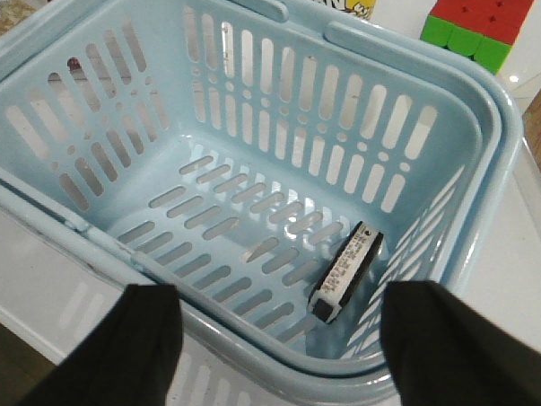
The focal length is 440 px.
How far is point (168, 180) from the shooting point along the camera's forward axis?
44.4 centimetres

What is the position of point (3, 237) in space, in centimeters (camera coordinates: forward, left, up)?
(42.3, 25.3, -3.3)

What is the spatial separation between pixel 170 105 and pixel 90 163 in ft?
0.33

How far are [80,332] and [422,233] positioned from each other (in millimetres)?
290

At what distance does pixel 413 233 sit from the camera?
33.9 centimetres

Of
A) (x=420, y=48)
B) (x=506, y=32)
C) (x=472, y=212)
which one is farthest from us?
(x=506, y=32)

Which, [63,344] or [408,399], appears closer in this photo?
[408,399]

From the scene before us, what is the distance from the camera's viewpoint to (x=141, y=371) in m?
0.08

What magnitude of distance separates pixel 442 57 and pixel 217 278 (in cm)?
24.9

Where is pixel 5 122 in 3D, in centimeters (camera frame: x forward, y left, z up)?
(29.1, 17.3, 5.3)

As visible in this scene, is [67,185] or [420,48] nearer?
[420,48]

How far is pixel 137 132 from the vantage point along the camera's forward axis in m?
0.41

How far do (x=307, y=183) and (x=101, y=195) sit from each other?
0.637 ft

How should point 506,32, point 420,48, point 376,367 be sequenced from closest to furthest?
point 376,367
point 420,48
point 506,32

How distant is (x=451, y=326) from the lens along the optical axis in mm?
92

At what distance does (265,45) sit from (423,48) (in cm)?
12.1

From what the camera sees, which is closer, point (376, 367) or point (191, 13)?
point (376, 367)

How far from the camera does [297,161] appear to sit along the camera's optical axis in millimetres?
419

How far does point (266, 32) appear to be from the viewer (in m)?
0.33

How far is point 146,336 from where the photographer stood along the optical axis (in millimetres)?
91

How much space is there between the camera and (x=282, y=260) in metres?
0.40

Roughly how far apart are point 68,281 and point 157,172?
131 mm

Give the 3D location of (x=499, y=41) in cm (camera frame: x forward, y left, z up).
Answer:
(44.1, -22.8, 16.0)
